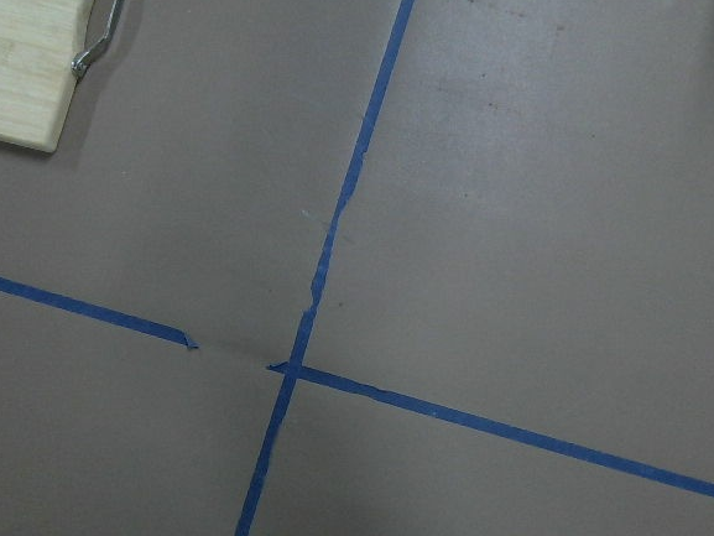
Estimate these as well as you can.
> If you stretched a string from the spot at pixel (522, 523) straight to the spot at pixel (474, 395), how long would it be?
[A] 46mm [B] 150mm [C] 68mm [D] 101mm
[D]
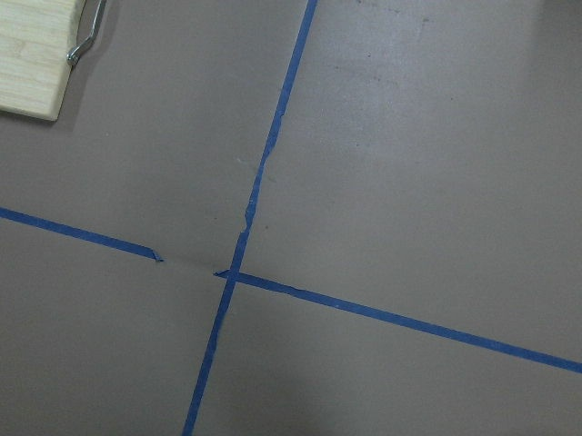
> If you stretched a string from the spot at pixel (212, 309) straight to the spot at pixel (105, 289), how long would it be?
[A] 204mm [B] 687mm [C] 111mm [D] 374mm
[C]
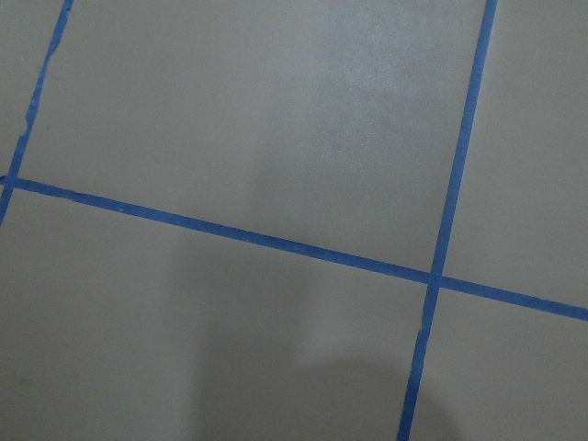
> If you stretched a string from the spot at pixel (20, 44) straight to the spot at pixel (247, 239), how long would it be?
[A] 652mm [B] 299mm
[B]
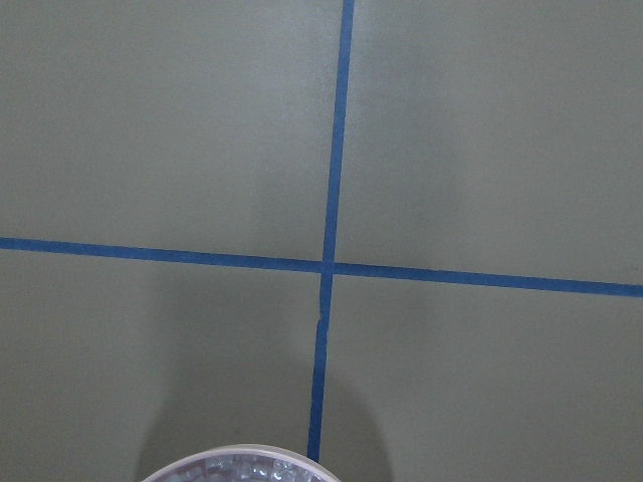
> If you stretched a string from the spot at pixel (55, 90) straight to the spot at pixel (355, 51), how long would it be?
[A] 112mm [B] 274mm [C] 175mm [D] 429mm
[B]
